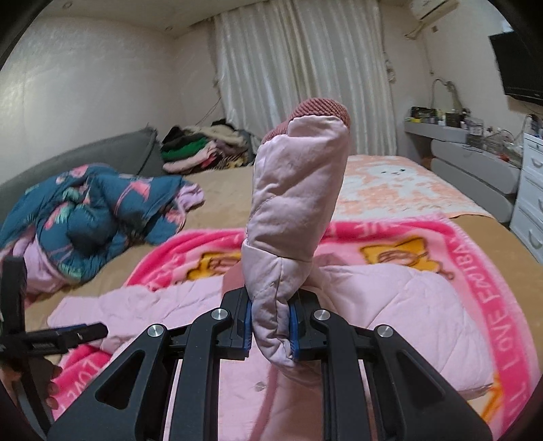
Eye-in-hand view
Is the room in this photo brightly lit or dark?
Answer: Brightly lit
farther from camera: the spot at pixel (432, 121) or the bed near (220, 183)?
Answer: the spot at pixel (432, 121)
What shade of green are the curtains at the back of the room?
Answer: They aren't green; they're pale grey or white.
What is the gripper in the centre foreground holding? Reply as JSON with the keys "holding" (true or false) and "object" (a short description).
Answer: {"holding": true, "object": "pale pink garment sleeve with a dark red striped cuff"}
